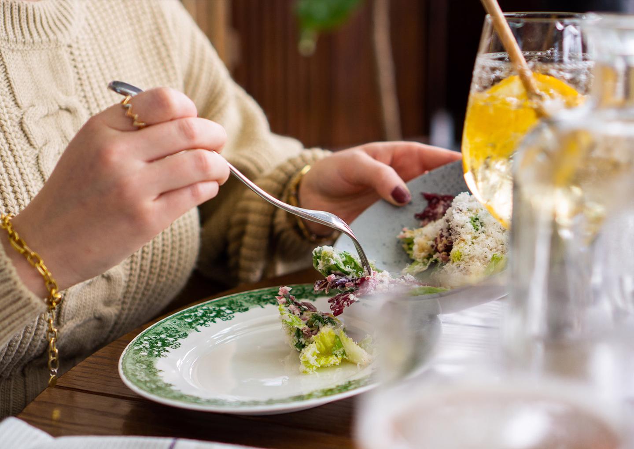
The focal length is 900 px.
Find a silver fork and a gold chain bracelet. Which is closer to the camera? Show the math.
Silver fork: pixel (271, 199), depth ≈ 55.4 cm
Gold chain bracelet: pixel (296, 203), depth ≈ 72.3 cm
Depths: 55.4 < 72.3
Answer: silver fork
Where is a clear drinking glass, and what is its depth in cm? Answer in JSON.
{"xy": [511, 100], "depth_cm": 48.6}
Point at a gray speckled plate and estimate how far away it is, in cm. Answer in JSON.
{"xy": [397, 218], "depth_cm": 60.6}
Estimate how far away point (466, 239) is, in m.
0.529
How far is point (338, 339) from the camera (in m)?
0.487
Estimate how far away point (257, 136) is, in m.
0.817
